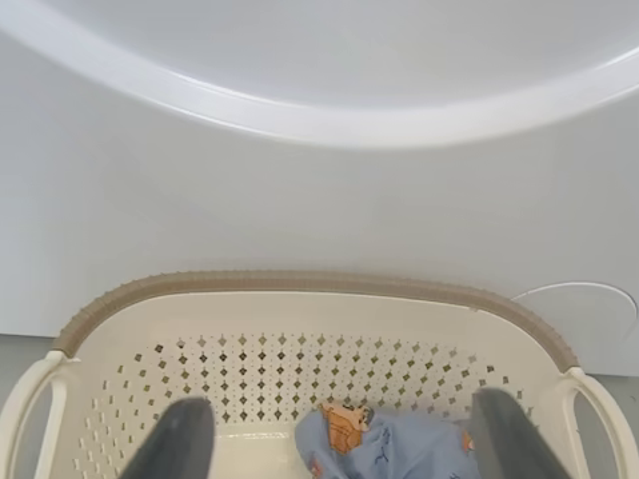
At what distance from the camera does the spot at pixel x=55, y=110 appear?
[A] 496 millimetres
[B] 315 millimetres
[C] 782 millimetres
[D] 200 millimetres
[B]
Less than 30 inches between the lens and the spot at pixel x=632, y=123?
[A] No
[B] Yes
[B]
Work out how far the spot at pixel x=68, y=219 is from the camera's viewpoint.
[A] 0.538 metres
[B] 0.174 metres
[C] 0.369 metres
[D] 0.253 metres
[C]
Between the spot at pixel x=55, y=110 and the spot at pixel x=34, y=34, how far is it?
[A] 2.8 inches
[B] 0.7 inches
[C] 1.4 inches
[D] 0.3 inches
[C]
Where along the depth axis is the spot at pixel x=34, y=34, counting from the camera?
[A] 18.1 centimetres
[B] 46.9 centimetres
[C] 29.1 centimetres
[C]
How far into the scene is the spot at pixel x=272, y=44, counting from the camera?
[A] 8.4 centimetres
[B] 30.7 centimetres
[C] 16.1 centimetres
[B]
